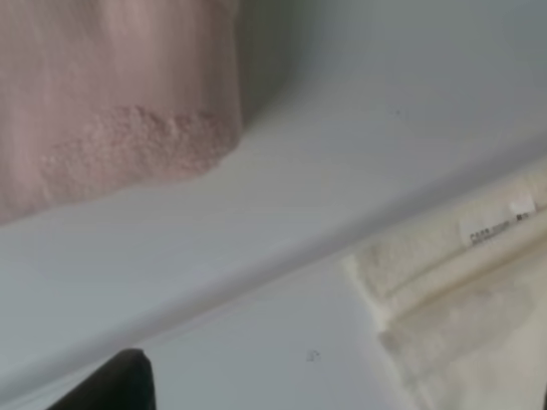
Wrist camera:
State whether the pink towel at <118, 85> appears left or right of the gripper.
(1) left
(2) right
1

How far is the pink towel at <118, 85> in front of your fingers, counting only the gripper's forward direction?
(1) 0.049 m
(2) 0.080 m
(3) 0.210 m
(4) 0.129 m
1

